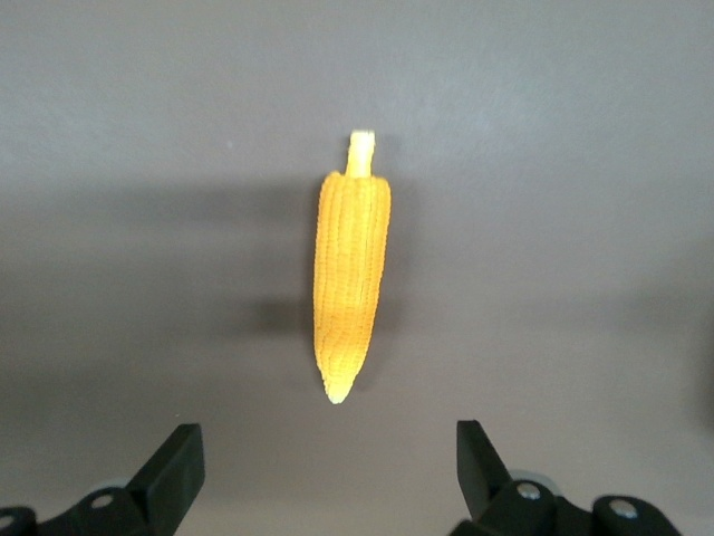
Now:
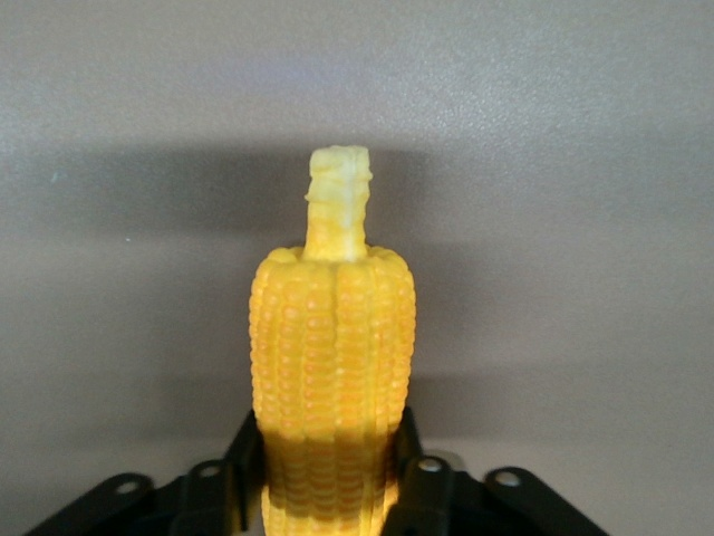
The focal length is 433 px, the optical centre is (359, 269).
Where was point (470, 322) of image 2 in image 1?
[426, 209]
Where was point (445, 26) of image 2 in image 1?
[413, 70]
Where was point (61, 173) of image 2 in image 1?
[234, 134]
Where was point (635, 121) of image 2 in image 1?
[498, 113]
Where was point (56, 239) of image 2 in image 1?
[228, 166]
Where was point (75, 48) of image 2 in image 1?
[248, 77]
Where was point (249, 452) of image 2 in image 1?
on the gripper
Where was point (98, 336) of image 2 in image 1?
[243, 217]
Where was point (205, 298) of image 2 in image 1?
[298, 197]
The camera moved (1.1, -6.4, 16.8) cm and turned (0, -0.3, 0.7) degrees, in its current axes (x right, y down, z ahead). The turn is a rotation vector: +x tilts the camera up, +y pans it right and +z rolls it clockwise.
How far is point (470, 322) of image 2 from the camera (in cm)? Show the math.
In image 1: (426, 209)
Lens distortion: small
Corrected for the turn = (426, 209) rotated by (0, 0.3, -0.7) degrees = (428, 208)
Parallax in y = 208 - 322 = -114 px
Pixels from centre = 208 - 269 = -61 px
Depth = (focal length * move down - pixels from centre * move ahead) / parallax = (433 * (-6.4) - (-61) * 16.8) / (-114) = (-2771.2 - (-1024.8)) / (-114) = -1746.4 / (-114) = 15.3 cm
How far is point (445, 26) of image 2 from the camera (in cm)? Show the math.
In image 1: (413, 70)
Lens distortion: small
Corrected for the turn = (413, 70) rotated by (0, 0.3, -0.7) degrees = (413, 69)
Parallax in y = 69 - 26 = 43 px
Pixels from centre = 69 - 269 = -200 px
Depth = (focal length * move down - pixels from centre * move ahead) / parallax = (433 * (-6.4) - (-200) * 16.8) / 43 = (-2771.2 - (-3360)) / 43 = 588.8 / 43 = 13.7 cm
